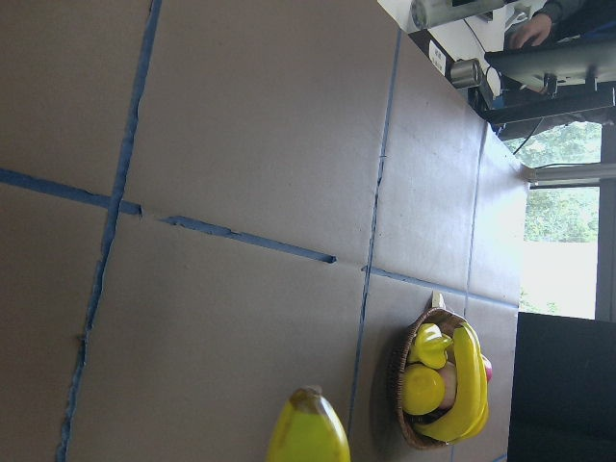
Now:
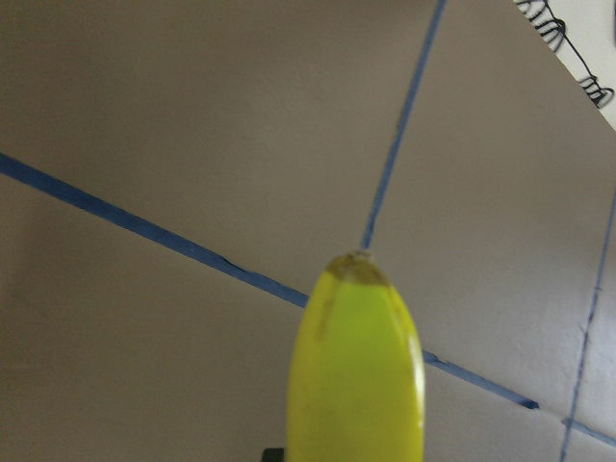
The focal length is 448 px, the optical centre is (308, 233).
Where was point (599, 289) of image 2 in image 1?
[385, 156]
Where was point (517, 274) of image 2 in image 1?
[302, 148]
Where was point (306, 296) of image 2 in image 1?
[70, 185]
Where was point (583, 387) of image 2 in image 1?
[378, 239]
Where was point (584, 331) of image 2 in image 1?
[374, 193]
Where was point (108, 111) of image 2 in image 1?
out of view
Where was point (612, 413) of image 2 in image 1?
[406, 257]
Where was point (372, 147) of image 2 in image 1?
[119, 27]
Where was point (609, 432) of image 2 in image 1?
[405, 273]
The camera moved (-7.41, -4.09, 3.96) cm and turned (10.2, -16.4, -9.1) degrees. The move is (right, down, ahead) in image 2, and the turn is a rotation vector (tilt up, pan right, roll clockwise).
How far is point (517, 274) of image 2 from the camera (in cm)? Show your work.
In image 1: (302, 148)
Lens distortion: small
Corrected for the turn = (302, 148) rotated by (-10.2, 16.4, 9.1) degrees = (440, 238)
Parallax in x = 440 - 517 = -77 px
Pixels from centre = 440 - 308 = 132 px
Depth = (focal length * move right - pixels from centre * move ahead) / parallax = (448 * (-7.41) - 132 * 3.96) / (-77) = (-3319.68 - 522.72) / (-77) = -3842.4 / (-77) = 49.9 cm
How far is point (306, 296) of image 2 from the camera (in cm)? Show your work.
In image 1: (70, 185)
Lens distortion: small
Corrected for the turn = (70, 185) rotated by (-10.2, 16.4, 9.1) degrees = (220, 242)
Parallax in x = 220 - 306 = -86 px
Pixels from centre = 220 - 308 = -88 px
Depth = (focal length * move right - pixels from centre * move ahead) / parallax = (448 * (-7.41) - (-88) * 3.96) / (-86) = (-3319.68 - (-348.48)) / (-86) = -2971.2 / (-86) = 34.5 cm
